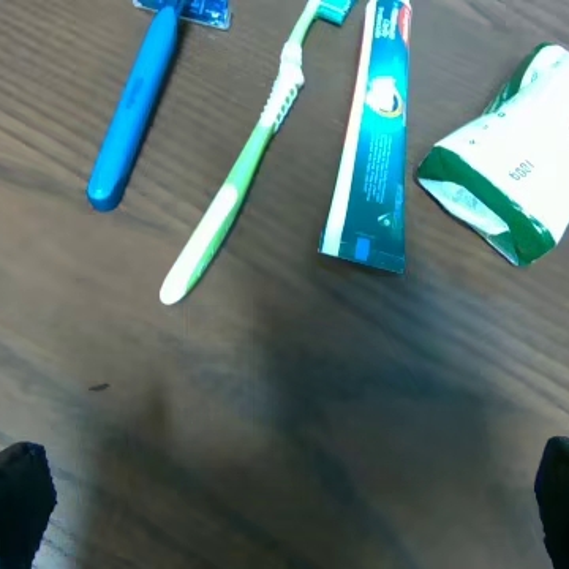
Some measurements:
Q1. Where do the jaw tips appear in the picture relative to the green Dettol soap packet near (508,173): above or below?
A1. below

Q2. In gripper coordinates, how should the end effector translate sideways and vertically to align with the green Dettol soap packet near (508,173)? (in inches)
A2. right by 3; up by 1

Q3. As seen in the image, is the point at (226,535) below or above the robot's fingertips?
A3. below

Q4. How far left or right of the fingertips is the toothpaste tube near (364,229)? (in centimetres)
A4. right by 3

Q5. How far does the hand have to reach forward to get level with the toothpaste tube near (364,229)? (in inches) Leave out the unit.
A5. 4

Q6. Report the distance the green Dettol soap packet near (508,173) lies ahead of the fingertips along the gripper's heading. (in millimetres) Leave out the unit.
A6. 111

